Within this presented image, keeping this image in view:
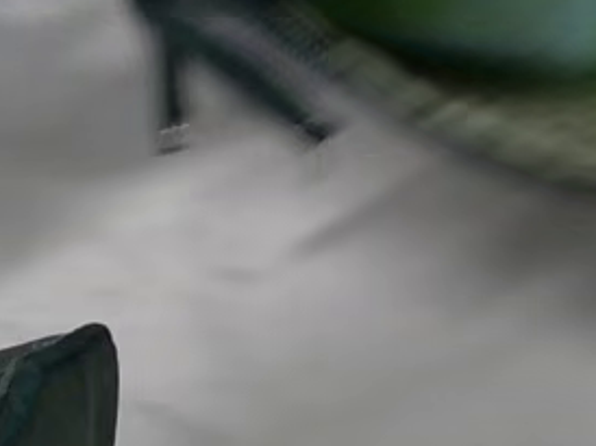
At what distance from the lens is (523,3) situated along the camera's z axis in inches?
6.70

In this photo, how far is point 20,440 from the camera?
0.232 feet

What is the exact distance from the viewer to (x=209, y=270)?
0.219m

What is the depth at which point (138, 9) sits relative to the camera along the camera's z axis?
161 millimetres

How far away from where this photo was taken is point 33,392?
75 millimetres

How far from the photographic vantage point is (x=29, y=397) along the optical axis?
0.243ft
